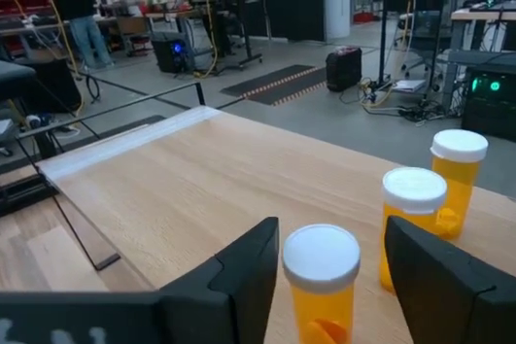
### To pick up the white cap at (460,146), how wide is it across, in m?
About 0.026 metres across.

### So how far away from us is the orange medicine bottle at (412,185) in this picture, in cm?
The depth is 13.6 centimetres.

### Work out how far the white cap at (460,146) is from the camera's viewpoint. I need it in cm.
Around 16.3 centimetres.

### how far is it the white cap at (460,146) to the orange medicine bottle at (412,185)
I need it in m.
Close to 0.048 metres.

